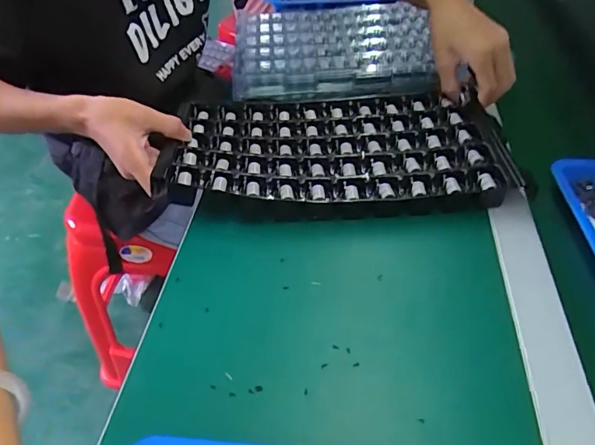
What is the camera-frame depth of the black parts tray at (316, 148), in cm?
53.7
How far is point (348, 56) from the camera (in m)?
0.676
